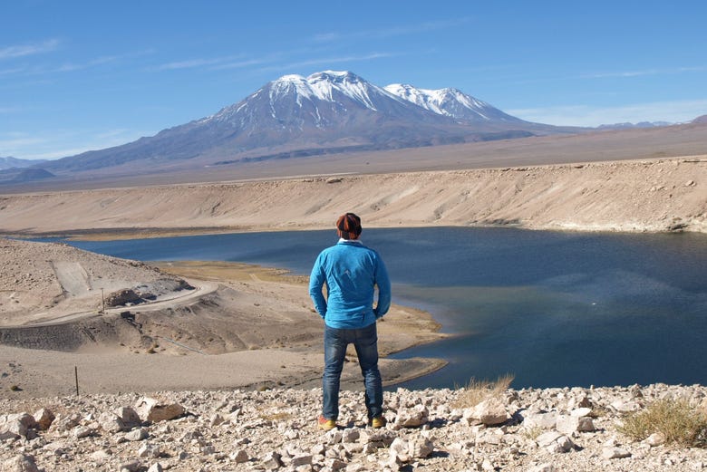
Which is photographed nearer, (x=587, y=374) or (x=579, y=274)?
(x=587, y=374)

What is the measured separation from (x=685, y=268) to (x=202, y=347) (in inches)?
753

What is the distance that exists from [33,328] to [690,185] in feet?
127

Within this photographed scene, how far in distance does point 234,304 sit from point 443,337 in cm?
752

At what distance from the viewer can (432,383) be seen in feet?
54.7

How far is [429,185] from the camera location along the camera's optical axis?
6431 centimetres

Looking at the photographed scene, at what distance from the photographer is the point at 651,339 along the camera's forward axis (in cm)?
1892

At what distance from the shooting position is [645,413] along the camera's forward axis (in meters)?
5.56

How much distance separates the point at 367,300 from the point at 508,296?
20457 mm

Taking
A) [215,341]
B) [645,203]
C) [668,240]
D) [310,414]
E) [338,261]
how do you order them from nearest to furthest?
[338,261] → [310,414] → [215,341] → [668,240] → [645,203]

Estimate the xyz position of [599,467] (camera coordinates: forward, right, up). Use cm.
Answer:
(494, 162, -152)

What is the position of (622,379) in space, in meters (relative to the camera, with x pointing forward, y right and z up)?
(15.76, 5.63, -3.00)

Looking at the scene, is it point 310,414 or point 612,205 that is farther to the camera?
point 612,205

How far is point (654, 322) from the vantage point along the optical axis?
20.8 m

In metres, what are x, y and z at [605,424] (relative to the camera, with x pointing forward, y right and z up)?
(6.00, 2.00, -1.50)

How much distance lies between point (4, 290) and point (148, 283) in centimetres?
446

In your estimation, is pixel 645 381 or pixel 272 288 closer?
pixel 645 381

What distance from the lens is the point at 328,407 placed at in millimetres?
6590

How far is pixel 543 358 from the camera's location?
17.9 metres

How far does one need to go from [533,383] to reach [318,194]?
55467 millimetres

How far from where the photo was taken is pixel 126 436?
21.5ft

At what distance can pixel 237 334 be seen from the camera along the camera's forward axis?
22125 millimetres

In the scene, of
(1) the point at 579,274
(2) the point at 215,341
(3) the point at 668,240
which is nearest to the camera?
(2) the point at 215,341
